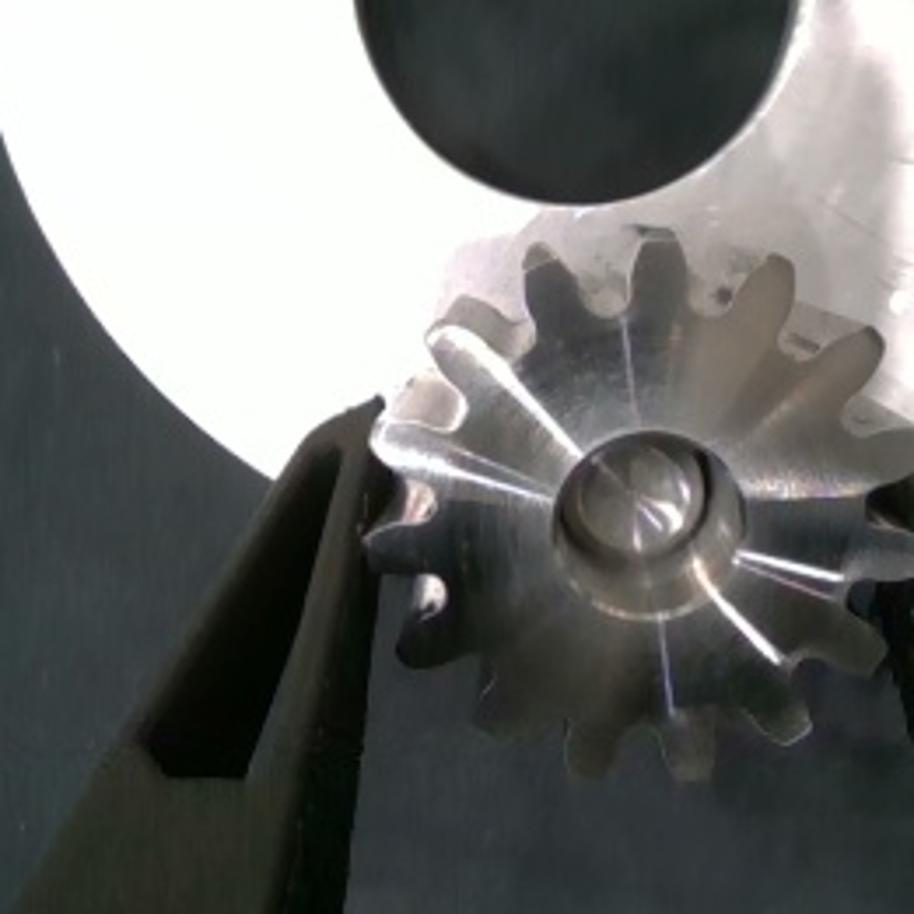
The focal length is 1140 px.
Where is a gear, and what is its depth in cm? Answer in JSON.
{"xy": [635, 534], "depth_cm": 10.4}
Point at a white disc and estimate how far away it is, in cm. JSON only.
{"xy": [267, 232], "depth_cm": 13.8}
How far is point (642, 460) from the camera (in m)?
0.102
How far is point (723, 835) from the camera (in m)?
0.161
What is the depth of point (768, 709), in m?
0.101
